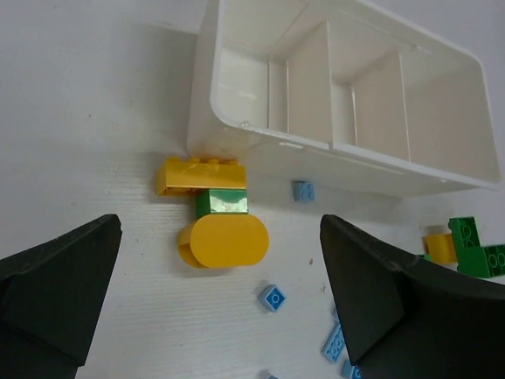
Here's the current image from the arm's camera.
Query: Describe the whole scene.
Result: A white bin with divided compartments sits on a pale surface, near the top of the view. Below it are yellow and green toy bricks and some small blue ones, with more green and yellow bricks at the right. Two black gripper fingers come in from the lower left and lower right.
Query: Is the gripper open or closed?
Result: Open
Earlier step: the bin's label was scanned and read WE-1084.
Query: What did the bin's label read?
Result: The bin's label read WE-1084.
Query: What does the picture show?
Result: A gripper's two black fingers are over a pale table with yellow, green and blue toy bricks and a white divided bin.
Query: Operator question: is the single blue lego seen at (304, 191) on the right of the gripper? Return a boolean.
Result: true
